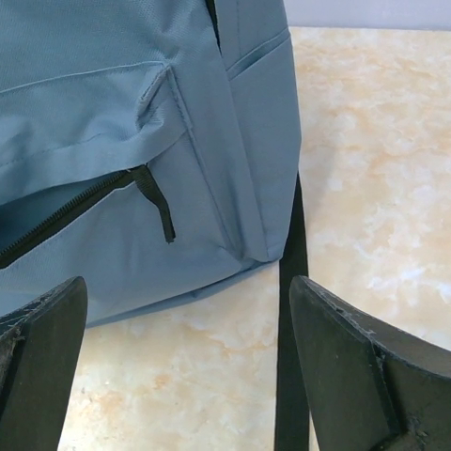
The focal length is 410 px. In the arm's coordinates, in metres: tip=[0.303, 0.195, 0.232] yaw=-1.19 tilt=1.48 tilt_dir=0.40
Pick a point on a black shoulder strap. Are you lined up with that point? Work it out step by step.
Black shoulder strap: pixel (291, 427)
Spot straight below the gripper: (252, 407)
Error right in the picture ≈ 0.029 m
Error up in the picture ≈ -0.016 m
Picture right, in the arm's axes = (cos(yaw), sin(yaw)) = (cos(-1.19), sin(-1.19)) = (0.372, -0.928)
Picture up, in the arm's axes = (-sin(yaw), cos(yaw)) = (0.928, 0.372)
Move = error right × picture right + error up × picture up = 0.029 × (0.372, -0.928) + (-0.016) × (0.928, 0.372) = (-0.004, -0.033) m
Target = tip + move = (0.303, 0.195) + (-0.004, -0.033) = (0.299, 0.162) m
Distance to move = √((-0.004)² + (-0.033)²) = 0.033 m
Lined up (within 0.02 m)? 0.033 ≥ 0.02, so no
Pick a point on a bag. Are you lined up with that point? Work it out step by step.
Bag: pixel (48, 141)
Spot straight below the gripper: (252, 407)
Error right in the picture ≈ -0.101 m
Error up in the picture ≈ 0.125 m
Picture right, in the arm's axes = (cos(yaw), sin(yaw)) = (cos(-1.19), sin(-1.19)) = (0.372, -0.928)
Picture up, in the arm's axes = (-sin(yaw), cos(yaw)) = (0.928, 0.372)
Move = error right × picture right + error up × picture up = -0.101 × (0.372, -0.928) + 0.125 × (0.928, 0.372) = (0.078, 0.140) m
Target = tip + move = (0.303, 0.195) + (0.078, 0.140) = (0.381, 0.335) m
Distance to move = √(0.078² + 0.140²) = 0.160 m
Lined up (within 0.02 m)? 0.160 ≥ 0.02, so no
